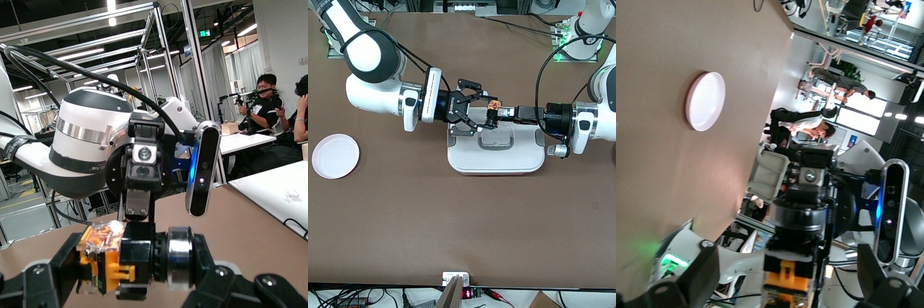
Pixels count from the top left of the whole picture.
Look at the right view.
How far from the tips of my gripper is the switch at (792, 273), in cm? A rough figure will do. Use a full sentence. The separation between the fingertips and the switch at (792, 273) measures 2 centimetres.
